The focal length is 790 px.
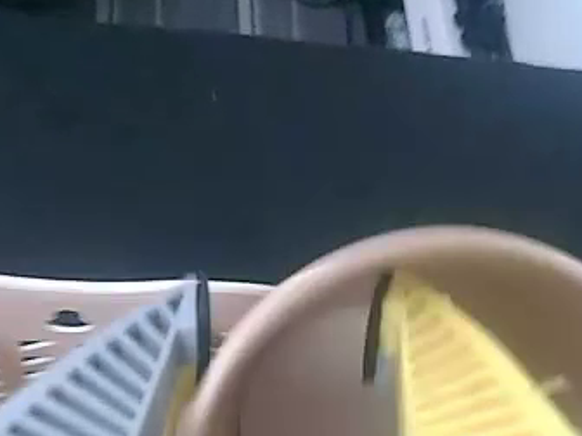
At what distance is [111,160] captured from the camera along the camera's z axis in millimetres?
372

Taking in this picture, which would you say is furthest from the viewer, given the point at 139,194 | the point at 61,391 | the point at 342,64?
the point at 342,64

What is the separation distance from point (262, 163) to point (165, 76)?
0.07m

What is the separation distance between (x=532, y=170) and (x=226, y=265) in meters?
0.18

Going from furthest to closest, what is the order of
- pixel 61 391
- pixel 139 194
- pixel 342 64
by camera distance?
pixel 342 64
pixel 139 194
pixel 61 391

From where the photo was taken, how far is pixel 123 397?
9.8 centimetres

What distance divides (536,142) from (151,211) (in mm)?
218

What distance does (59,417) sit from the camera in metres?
0.09

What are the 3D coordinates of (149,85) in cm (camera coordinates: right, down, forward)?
(-7.1, -6.7, 39.3)

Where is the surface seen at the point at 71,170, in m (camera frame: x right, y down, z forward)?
(-0.102, -0.022, 0.365)

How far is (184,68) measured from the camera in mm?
402

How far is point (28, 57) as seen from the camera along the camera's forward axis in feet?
1.26

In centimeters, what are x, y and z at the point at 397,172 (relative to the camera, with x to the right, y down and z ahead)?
(5.5, -2.4, 40.9)

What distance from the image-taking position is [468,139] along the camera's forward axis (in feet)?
1.41

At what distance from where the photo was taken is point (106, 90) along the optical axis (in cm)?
38.6

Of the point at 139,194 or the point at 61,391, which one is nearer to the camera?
the point at 61,391

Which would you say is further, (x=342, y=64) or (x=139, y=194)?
(x=342, y=64)

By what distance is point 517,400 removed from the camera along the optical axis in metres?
0.10

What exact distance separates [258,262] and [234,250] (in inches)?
0.50

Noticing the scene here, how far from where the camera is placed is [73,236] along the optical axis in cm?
35.3

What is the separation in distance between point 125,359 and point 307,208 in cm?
28.5
